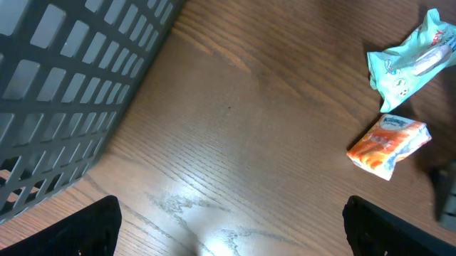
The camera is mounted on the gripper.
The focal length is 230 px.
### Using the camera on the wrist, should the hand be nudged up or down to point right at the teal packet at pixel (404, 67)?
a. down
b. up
b. up

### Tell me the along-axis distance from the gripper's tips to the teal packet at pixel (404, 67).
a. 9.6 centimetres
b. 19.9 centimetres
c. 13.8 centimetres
b. 19.9 centimetres

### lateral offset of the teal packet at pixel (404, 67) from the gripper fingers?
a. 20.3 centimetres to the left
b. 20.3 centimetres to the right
b. 20.3 centimetres to the right

